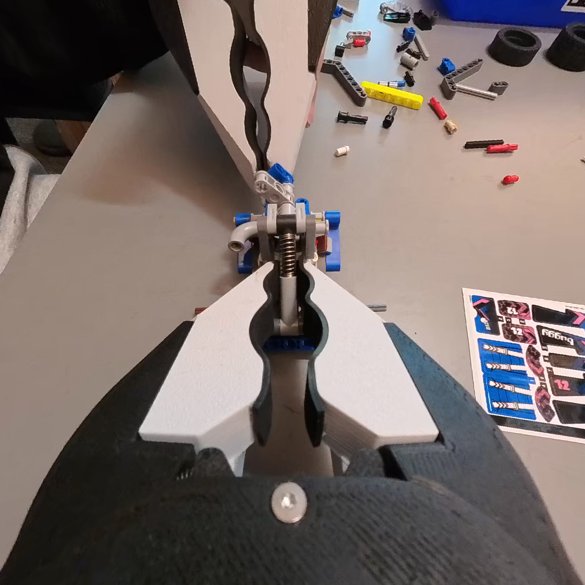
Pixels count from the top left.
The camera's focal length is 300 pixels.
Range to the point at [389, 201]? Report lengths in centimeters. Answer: 21.6
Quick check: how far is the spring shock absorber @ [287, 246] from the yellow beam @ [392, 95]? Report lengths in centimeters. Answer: 21.4
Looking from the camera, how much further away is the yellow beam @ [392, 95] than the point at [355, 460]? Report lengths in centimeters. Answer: 20.0
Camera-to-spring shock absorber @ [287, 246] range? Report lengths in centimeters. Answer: 13.2
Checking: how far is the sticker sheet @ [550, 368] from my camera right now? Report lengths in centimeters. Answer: 17.0
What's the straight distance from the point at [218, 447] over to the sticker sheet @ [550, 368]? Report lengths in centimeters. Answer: 18.9
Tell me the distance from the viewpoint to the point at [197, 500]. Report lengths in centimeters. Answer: 5.0
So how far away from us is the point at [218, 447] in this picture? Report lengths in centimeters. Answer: 6.6
